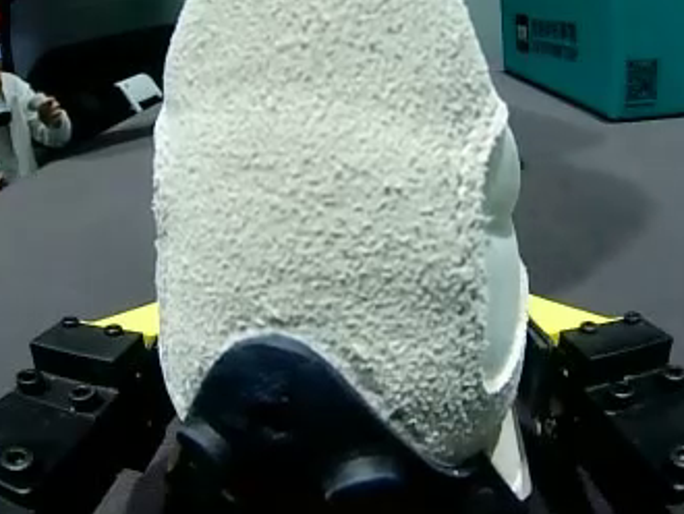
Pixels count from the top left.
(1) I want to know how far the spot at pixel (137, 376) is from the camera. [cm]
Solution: Looks like 8.3 centimetres.
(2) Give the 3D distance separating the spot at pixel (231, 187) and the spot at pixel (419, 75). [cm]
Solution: Looks like 3.2 centimetres.
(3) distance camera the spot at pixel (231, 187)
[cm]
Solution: 6.2 centimetres, roughly.
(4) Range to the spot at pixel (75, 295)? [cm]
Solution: I'd say 19.8 centimetres.
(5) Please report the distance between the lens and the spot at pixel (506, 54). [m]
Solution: Roughly 0.617 metres from the viewpoint.
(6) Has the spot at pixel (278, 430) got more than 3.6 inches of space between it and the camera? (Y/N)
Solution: N.
